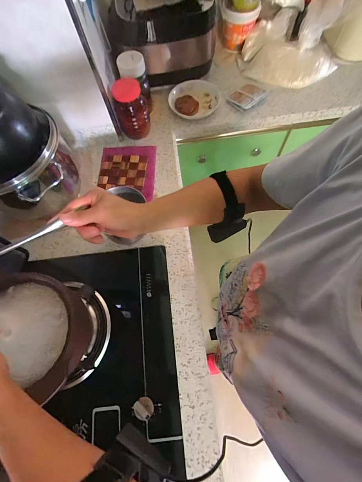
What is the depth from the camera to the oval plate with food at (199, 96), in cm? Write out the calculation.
Opposite edges: (167, 99), (220, 99)
Real size across the view ≈ 18.1 cm
Size in pixels = 220 - 167 = 53 px
Focal length ≈ 240 px
Distance from the camera = focal length · real size / size in pixels = 240 · 18.1 / 53 = 82.0 cm
